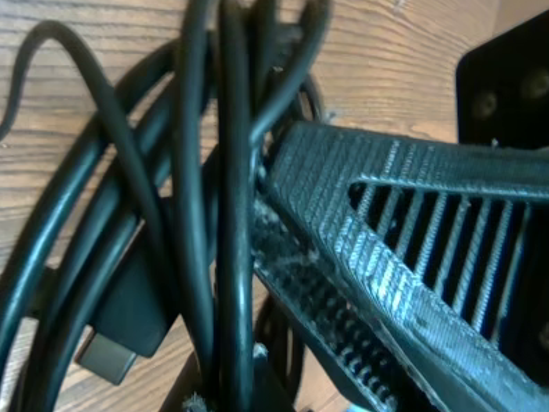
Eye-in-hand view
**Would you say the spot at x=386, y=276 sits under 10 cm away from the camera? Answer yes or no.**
yes

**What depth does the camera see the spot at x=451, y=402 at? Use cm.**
8.3 cm

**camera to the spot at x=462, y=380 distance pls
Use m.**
0.078 m

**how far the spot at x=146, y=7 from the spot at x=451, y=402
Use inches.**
10.4 in

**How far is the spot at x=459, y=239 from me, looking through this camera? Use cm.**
8.7 cm

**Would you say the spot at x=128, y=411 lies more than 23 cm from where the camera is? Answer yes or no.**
yes

